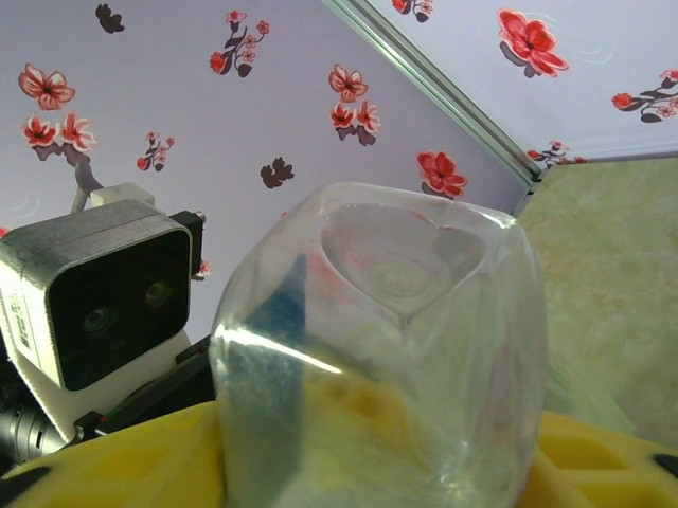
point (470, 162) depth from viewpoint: 80.4 centimetres
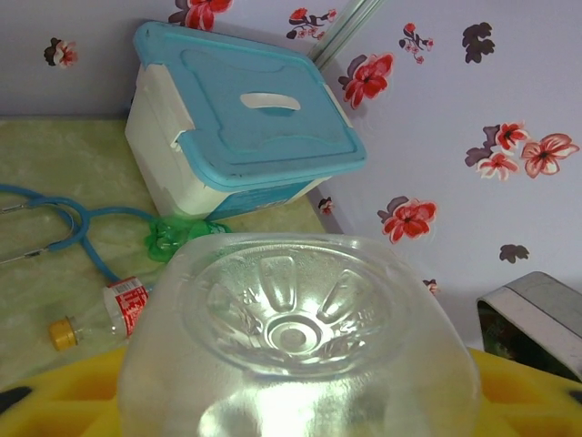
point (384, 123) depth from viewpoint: 67.3 centimetres
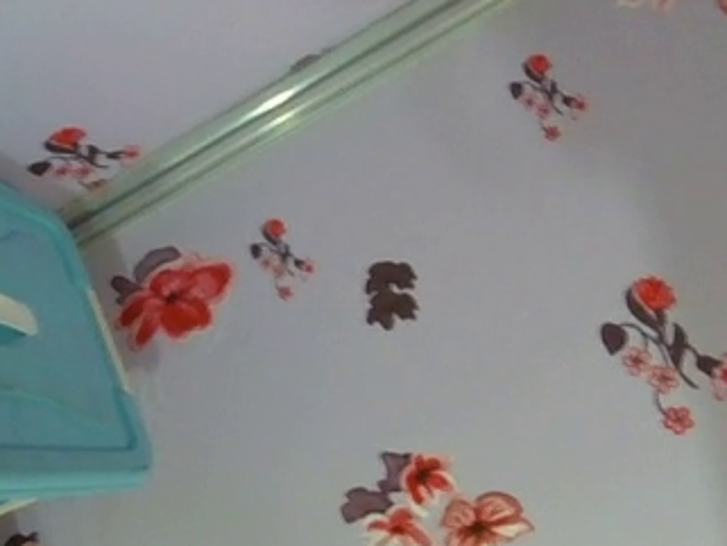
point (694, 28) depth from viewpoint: 72.7 centimetres
